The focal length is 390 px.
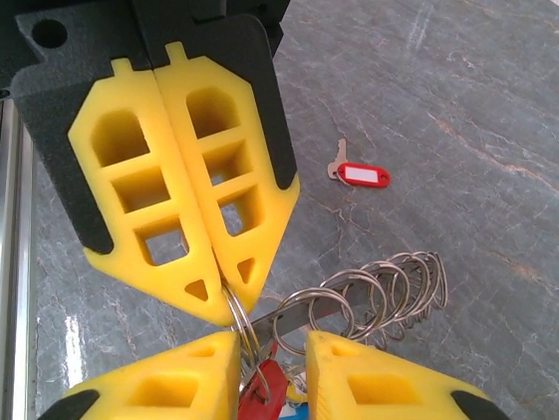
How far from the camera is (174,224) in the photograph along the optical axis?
92mm

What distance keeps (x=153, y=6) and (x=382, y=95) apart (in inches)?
15.01

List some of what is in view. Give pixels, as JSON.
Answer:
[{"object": "keyring", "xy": [380, 281]}]

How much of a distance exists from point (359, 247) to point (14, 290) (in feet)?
0.858

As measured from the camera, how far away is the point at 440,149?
15.02 inches

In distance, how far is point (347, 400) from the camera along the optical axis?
0.204 feet

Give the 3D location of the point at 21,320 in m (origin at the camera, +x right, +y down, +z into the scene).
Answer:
(-0.181, 0.077, 0.269)

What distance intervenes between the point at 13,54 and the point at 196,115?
0.141 feet

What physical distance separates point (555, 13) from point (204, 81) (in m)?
0.666

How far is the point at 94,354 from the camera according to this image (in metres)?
0.257

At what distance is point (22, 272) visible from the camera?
28.8 centimetres

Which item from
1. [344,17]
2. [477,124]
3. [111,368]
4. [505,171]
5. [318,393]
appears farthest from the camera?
[344,17]

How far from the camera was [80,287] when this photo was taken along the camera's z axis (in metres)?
0.283

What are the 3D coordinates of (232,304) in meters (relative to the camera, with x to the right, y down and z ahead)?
(-0.012, 0.023, 0.097)

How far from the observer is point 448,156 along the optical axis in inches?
14.82

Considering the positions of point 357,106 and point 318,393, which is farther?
point 357,106

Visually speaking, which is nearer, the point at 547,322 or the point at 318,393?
the point at 318,393

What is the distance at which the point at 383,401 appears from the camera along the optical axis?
2.89 inches
